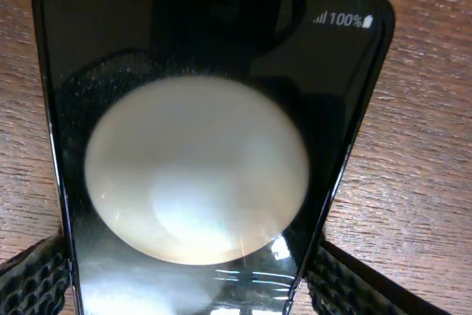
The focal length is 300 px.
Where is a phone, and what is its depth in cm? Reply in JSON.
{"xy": [284, 36], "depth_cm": 5.9}
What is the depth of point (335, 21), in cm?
5.8
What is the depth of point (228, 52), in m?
0.061
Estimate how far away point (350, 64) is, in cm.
6.3
